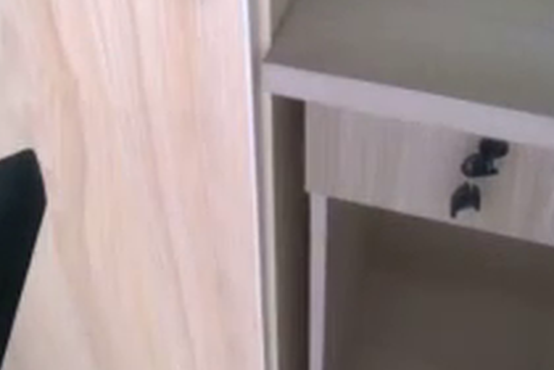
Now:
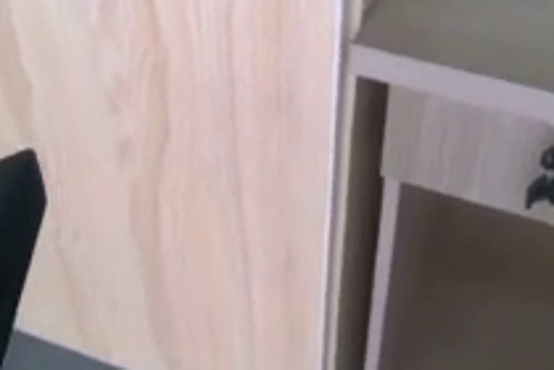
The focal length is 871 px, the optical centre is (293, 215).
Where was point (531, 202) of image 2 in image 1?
[457, 209]
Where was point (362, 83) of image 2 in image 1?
[277, 101]
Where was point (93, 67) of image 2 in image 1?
[2, 100]
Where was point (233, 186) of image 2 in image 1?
[157, 211]
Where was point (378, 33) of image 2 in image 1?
[290, 49]
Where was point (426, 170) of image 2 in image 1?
[350, 184]
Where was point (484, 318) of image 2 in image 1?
[426, 320]
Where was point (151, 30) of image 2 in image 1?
[58, 59]
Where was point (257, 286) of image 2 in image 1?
[192, 309]
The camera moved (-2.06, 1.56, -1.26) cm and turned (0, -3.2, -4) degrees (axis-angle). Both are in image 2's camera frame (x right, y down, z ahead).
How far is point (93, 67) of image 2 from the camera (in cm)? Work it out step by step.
Same point in image 1: (2, 100)
Lens distortion: small
Corrected for the turn = (2, 100) rotated by (0, 3.2, 4) degrees = (64, 84)
Parallax in x = 64 - 93 = -29 px
Pixels from centre = 64 - 293 = -229 px
Depth = (focal length * move right - pixels from centre * move ahead) / parallax = (871 * (-2.06) - (-229) * (-1.26)) / (-29) = (-1794.26 - 288.54) / (-29) = -2082.8 / (-29) = 71.8 cm
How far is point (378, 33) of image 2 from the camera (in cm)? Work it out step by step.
Same point in image 1: (290, 49)
Lens distortion: small
Corrected for the turn = (290, 49) rotated by (0, 3.2, 4) degrees = (350, 51)
Parallax in x = 350 - 378 = -28 px
Pixels from centre = 350 - 293 = 57 px
Depth = (focal length * move right - pixels from centre * move ahead) / parallax = (871 * (-2.06) - 57 * (-1.26)) / (-28) = (-1794.26 - (-71.82)) / (-28) = -1722.44 / (-28) = 61.5 cm
